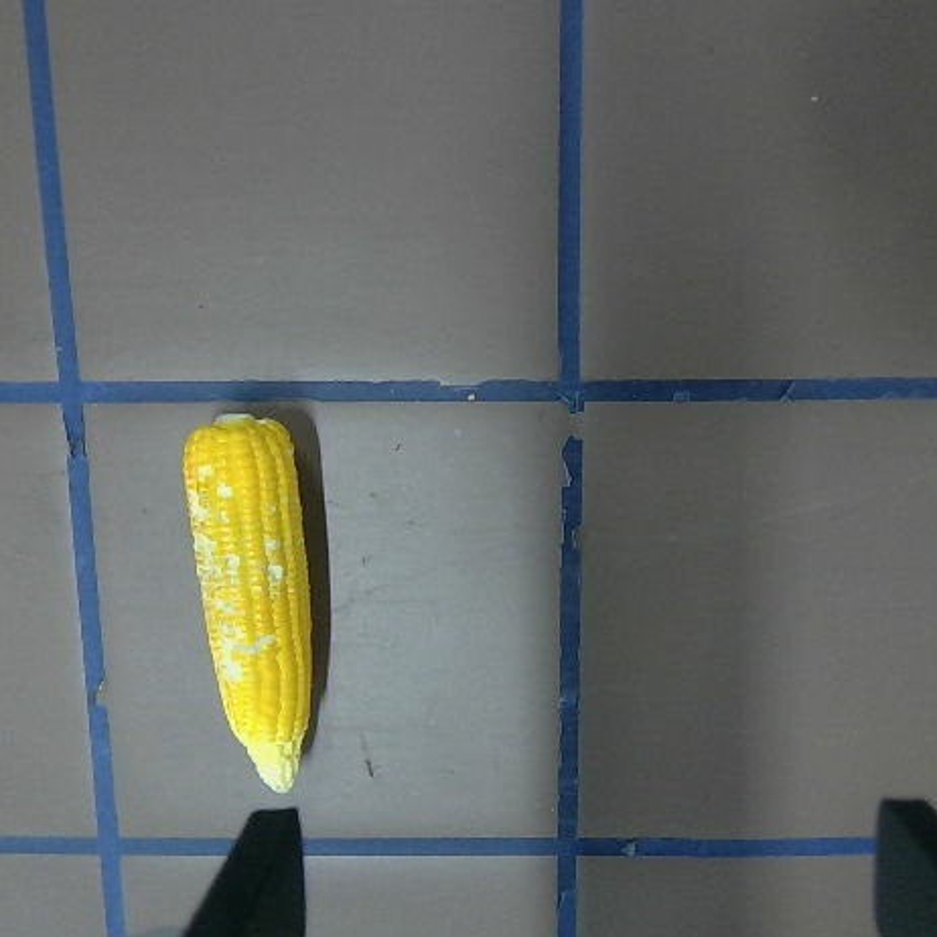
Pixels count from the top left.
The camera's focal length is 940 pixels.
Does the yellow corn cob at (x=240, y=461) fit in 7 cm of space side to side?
Yes
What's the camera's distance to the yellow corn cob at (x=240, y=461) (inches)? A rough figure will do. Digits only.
17
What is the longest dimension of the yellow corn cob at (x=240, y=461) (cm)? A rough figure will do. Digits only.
19
